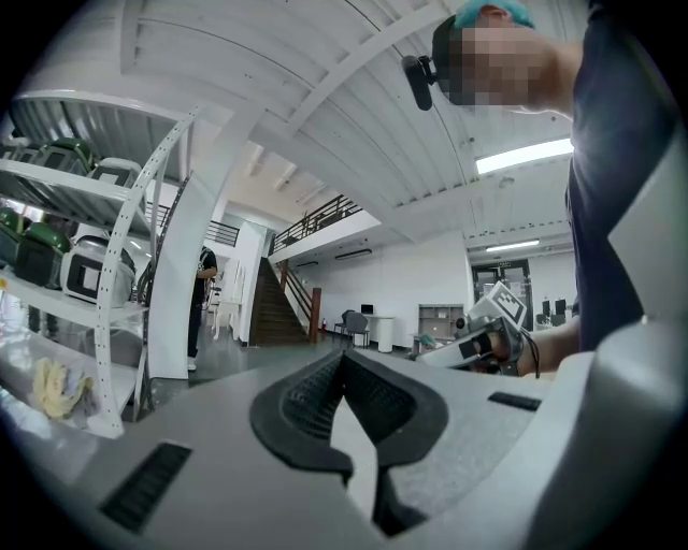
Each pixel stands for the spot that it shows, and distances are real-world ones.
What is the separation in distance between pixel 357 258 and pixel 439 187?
9.574 feet

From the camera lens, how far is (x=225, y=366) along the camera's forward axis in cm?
160.0

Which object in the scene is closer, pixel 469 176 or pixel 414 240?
pixel 469 176

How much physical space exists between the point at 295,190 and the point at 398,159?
5.748 metres

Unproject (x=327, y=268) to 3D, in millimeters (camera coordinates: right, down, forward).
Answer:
(-474, -197, 5374)

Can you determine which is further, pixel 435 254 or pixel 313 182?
pixel 313 182

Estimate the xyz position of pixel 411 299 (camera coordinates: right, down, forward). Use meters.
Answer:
(1.532, 0.558, 3.395)

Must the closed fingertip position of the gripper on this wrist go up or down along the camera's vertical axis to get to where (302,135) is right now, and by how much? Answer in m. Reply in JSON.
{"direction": "up", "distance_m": 1.498}

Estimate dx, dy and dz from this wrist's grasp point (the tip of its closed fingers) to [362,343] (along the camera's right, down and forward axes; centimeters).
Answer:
(46.2, 148.5, 330.6)

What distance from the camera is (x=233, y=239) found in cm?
544.8

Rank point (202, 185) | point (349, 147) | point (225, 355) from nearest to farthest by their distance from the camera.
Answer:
point (202, 185)
point (349, 147)
point (225, 355)

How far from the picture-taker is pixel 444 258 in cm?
309.3

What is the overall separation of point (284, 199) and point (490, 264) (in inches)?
327.30

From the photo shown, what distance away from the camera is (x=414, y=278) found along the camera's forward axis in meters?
3.450

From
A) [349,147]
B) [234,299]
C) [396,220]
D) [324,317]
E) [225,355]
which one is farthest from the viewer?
[324,317]

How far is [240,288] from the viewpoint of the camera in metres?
3.097

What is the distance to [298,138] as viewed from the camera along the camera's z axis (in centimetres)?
133.6

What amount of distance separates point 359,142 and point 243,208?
607.1cm

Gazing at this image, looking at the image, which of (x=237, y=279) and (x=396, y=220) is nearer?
(x=396, y=220)

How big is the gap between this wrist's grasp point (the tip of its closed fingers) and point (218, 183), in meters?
1.268

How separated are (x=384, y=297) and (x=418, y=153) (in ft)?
9.993

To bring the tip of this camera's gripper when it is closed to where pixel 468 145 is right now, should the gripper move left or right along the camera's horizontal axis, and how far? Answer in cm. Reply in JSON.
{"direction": "right", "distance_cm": 138.7}

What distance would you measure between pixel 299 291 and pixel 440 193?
390.5 cm

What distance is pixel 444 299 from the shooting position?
2.941 metres

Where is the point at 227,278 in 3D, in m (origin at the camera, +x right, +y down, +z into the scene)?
(-3.274, 0.140, 4.111)

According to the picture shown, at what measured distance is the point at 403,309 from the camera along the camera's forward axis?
3456mm

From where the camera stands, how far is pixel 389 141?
4.699 feet
